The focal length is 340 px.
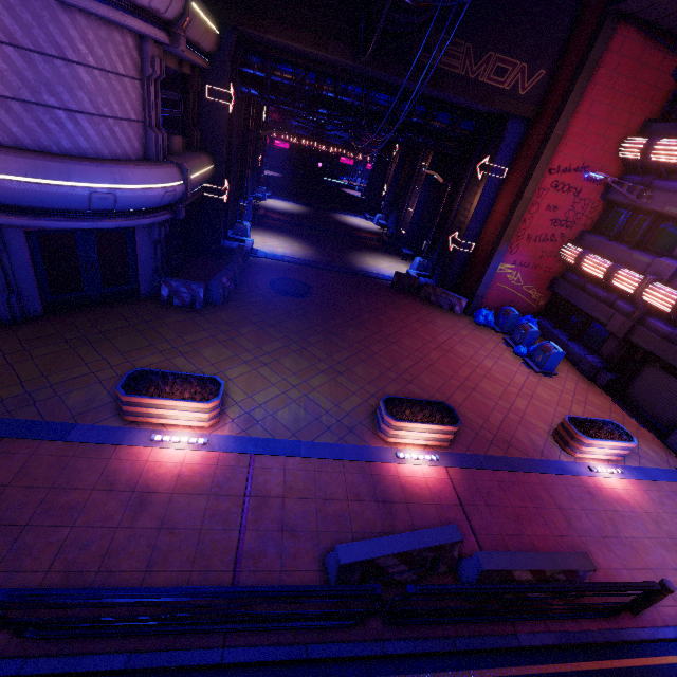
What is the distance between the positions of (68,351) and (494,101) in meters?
18.8

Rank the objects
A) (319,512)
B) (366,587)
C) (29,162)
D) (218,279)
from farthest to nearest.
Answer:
(218,279) > (29,162) > (319,512) > (366,587)

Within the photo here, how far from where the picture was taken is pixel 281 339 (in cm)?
1233

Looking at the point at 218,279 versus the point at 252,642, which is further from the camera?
the point at 218,279

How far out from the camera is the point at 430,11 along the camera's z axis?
1112 centimetres

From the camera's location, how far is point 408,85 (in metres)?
15.6

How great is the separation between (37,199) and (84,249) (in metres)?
2.57

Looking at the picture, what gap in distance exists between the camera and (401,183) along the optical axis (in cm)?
3228

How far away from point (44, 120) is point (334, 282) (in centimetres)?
1237

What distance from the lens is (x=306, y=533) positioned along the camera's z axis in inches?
262

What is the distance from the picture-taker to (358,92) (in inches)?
691

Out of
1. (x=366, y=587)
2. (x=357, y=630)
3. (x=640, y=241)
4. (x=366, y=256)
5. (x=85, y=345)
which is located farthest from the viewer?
(x=366, y=256)

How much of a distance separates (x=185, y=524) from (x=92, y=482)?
2035 millimetres

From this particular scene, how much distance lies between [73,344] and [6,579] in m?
6.26

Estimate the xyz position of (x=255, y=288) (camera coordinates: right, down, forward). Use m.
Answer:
(-3.78, -2.28, 15.39)

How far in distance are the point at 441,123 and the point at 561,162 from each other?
6.92 metres

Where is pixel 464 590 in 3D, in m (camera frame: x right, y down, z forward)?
(1.95, 3.89, 5.22)

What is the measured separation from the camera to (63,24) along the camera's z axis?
294 inches

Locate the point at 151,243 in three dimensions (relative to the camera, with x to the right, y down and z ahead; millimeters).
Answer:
(-6511, -3302, 11805)

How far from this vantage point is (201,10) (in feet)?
34.9

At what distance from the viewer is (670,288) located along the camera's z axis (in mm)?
12406

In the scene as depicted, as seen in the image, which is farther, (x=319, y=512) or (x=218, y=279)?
(x=218, y=279)
